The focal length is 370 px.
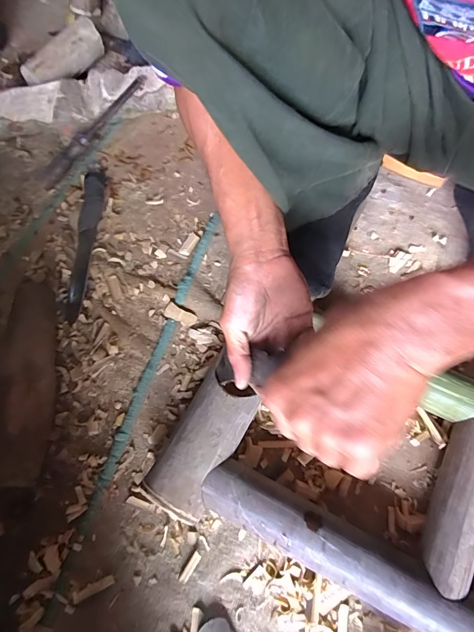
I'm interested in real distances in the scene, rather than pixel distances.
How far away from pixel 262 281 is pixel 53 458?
13.60 inches

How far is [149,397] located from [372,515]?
317 mm

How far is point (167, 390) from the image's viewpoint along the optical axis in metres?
0.49

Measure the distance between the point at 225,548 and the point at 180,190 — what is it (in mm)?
527

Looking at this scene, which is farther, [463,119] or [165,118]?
[165,118]

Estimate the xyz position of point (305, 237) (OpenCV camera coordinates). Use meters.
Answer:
(0.086, -0.096, 0.467)

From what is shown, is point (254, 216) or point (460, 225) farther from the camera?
point (460, 225)

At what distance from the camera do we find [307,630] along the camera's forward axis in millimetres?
374

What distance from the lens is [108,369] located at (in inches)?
19.96

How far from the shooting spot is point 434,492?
15.66 inches

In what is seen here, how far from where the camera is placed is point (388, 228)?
58.6 centimetres

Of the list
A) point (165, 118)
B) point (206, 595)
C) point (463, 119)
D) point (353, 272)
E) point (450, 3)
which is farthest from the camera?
point (165, 118)

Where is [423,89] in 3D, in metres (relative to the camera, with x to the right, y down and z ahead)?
(0.158, -0.188, 0.318)

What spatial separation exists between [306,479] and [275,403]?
247 millimetres

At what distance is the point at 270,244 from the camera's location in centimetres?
36.5

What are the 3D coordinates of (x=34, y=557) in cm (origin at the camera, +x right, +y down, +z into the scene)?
(-23.3, 27.9, 41.5)

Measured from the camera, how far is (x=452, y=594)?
33.6 centimetres

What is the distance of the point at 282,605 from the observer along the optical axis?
15.15 inches

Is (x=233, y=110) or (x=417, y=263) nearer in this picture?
(x=233, y=110)

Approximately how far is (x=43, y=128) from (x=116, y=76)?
15.0cm

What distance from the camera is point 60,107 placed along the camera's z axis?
0.64 meters

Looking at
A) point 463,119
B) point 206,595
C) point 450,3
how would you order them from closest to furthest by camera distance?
point 450,3 → point 463,119 → point 206,595

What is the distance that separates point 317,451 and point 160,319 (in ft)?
1.12
